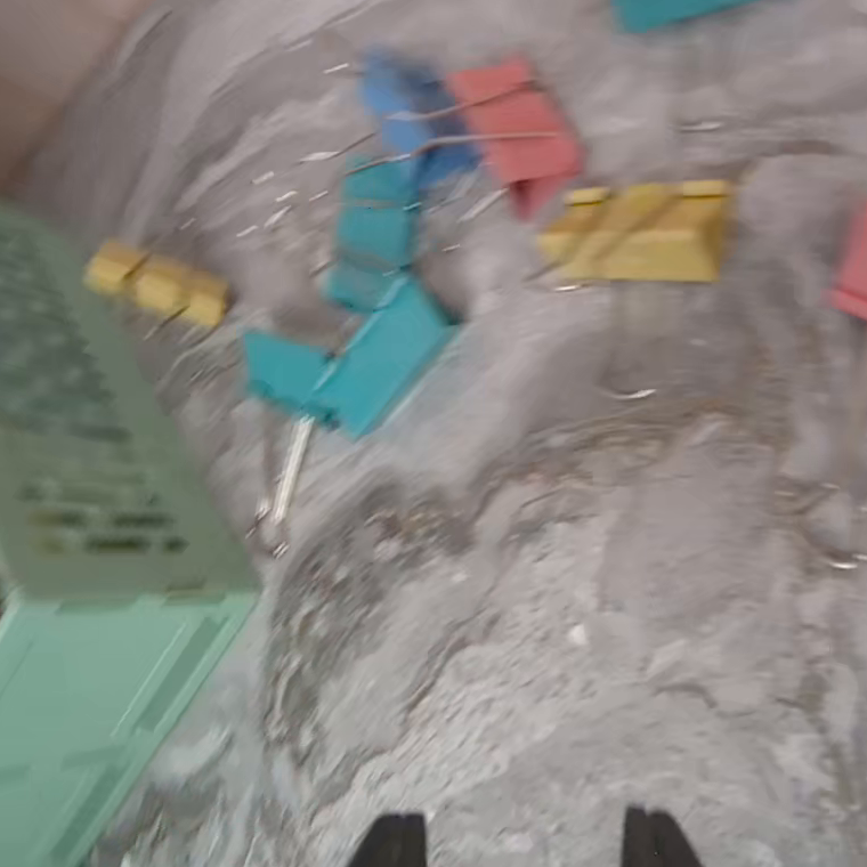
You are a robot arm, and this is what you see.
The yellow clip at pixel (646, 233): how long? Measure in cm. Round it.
6
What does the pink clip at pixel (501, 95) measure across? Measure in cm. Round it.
3
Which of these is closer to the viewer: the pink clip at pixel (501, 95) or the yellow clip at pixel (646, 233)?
yellow clip
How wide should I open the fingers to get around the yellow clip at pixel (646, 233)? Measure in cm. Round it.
3
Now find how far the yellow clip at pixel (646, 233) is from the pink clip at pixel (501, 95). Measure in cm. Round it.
8
